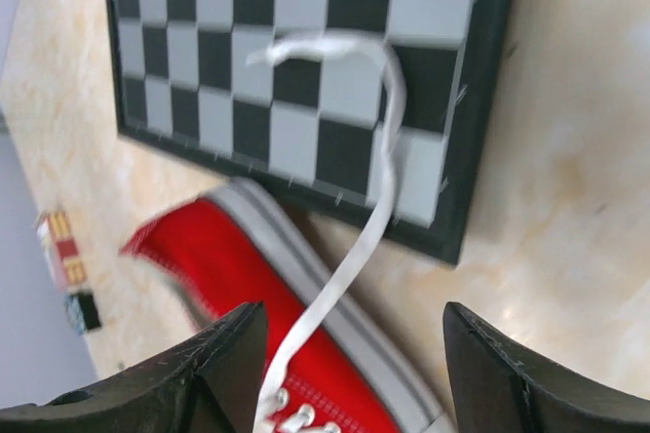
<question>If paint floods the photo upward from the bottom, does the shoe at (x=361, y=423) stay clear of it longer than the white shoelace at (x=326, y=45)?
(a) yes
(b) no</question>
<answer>(b)</answer>
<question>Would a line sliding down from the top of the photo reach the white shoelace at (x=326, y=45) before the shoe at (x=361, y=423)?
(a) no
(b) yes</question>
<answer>(b)</answer>
